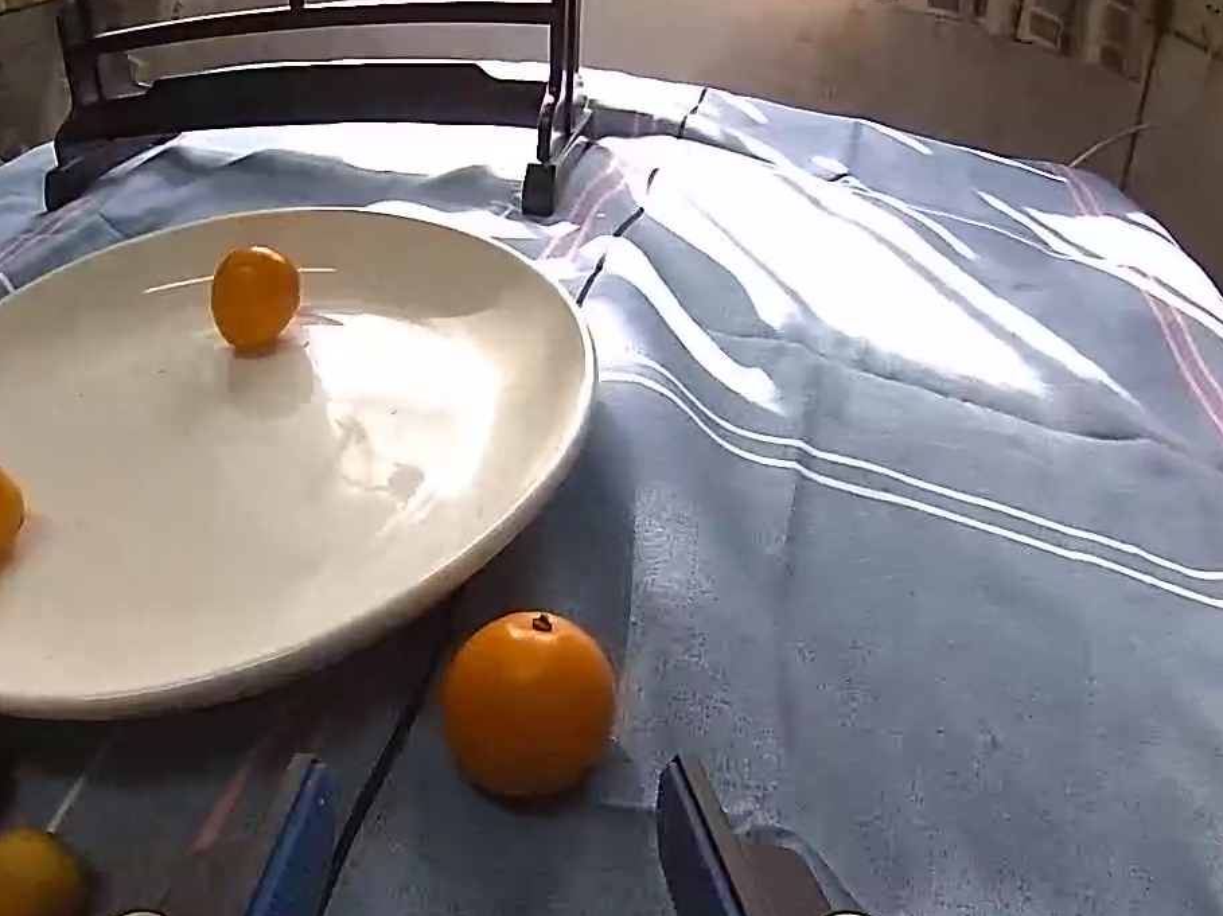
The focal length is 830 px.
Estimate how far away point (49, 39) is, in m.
1.128
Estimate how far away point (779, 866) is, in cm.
9.1
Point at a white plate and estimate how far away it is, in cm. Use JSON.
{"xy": [236, 521], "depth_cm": 23.5}
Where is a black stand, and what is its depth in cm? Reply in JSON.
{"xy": [108, 127], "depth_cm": 49.1}
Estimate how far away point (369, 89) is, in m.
0.454
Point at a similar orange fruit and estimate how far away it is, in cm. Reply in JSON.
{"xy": [528, 692], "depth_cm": 16.1}
